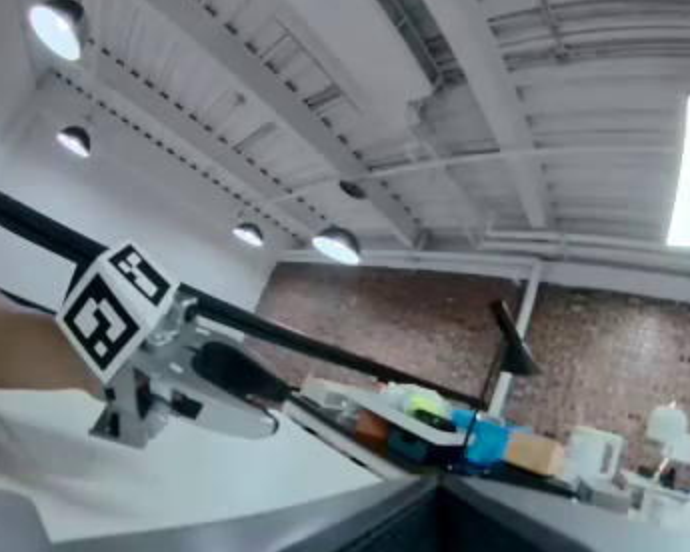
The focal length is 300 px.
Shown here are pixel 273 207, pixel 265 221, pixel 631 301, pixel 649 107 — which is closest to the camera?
pixel 649 107

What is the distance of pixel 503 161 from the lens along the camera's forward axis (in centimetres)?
239.2

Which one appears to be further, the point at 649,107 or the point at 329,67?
the point at 329,67

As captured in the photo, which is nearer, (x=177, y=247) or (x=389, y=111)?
(x=389, y=111)

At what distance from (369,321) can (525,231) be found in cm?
241.2

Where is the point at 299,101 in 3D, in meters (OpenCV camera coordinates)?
(-0.522, -1.737, 2.998)

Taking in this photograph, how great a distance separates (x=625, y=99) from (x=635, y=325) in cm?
188.7

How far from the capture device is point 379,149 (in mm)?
3211

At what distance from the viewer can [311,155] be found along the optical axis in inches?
153.55

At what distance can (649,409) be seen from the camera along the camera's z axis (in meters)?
1.432

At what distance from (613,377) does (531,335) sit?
0.895 meters

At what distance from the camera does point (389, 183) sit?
367.7 centimetres

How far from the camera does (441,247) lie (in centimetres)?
402.5

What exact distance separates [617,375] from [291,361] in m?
4.758

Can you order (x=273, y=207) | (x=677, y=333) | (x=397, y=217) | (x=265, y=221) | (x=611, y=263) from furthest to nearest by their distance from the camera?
(x=265, y=221)
(x=273, y=207)
(x=397, y=217)
(x=611, y=263)
(x=677, y=333)

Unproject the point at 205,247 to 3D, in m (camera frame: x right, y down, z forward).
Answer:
(-2.677, -0.590, 5.946)

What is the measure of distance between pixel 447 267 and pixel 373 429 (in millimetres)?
3162

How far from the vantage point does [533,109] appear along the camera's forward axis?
182.8cm

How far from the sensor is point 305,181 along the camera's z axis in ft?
15.090

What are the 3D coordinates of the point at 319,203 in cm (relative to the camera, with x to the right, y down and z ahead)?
(-43.2, -116.9, 503.7)

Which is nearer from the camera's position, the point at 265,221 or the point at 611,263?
the point at 611,263

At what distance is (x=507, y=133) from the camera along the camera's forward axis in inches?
72.85

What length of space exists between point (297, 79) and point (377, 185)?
4.915 ft
